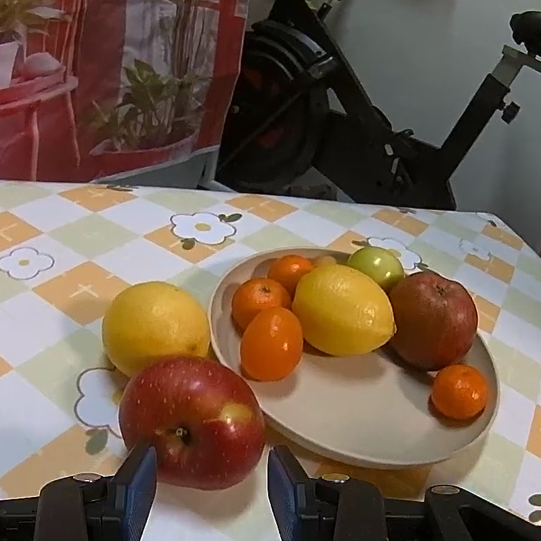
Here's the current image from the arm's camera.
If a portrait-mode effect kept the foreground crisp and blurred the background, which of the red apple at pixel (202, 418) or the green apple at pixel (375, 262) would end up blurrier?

The green apple.

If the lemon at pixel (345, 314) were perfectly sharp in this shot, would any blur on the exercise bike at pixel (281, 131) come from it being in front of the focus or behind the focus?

Behind the focus.

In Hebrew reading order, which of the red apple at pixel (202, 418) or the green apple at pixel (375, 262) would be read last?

The red apple.

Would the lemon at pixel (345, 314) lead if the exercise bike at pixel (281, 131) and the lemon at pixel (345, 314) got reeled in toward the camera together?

Yes.

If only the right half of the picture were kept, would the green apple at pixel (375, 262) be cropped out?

No.

